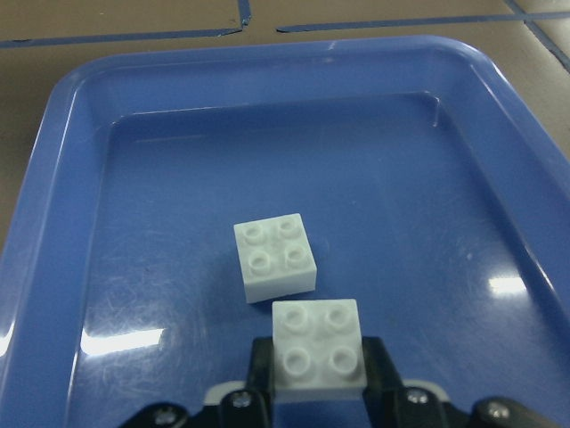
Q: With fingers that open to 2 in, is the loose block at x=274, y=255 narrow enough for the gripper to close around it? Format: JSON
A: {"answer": true}
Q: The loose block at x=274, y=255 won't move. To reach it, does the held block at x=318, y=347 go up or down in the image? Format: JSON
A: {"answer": "up"}
